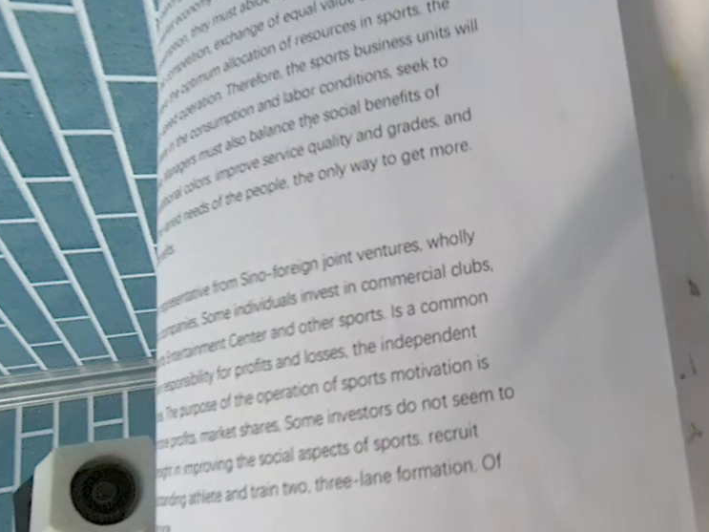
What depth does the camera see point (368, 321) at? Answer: Estimated at 14.9 centimetres.
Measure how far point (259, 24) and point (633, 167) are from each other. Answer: 10.4 centimetres
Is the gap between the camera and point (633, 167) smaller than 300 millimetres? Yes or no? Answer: yes
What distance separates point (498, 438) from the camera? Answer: I'd estimate 13.4 centimetres.
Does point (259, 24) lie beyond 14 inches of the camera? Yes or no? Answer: no
